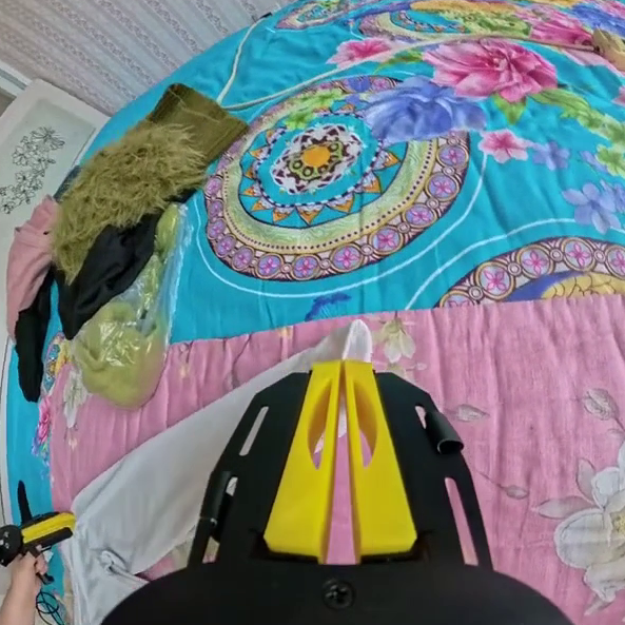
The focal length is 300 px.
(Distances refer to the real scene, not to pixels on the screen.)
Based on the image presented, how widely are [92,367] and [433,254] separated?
34.9cm

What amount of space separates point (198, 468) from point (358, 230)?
0.925 ft

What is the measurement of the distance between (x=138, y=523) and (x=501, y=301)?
46.9 cm

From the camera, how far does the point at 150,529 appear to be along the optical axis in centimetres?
27.0

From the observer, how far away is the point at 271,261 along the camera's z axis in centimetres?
29.9

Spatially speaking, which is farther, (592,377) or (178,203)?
(178,203)

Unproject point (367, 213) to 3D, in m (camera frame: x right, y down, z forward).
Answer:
(0.050, -0.095, 0.273)

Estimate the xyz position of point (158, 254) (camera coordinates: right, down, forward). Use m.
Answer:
(-0.201, -0.081, 0.362)

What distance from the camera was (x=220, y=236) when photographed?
1.139 feet

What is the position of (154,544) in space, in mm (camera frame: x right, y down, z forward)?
(-207, 272, 262)

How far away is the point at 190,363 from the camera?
0.314 m

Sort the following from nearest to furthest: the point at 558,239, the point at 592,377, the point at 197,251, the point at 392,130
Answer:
the point at 592,377, the point at 558,239, the point at 392,130, the point at 197,251

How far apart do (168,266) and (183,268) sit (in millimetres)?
23

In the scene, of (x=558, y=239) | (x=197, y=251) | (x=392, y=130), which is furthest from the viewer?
(x=197, y=251)

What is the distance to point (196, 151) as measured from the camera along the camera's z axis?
14.56 inches

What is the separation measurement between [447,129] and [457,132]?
0.012m

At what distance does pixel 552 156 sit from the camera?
0.683 feet

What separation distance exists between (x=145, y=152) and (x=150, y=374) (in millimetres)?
274

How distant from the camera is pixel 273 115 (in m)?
0.379

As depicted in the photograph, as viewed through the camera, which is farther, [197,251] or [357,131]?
[197,251]

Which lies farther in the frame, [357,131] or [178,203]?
[178,203]

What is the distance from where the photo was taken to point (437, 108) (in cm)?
27.7

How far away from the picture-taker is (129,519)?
286 mm
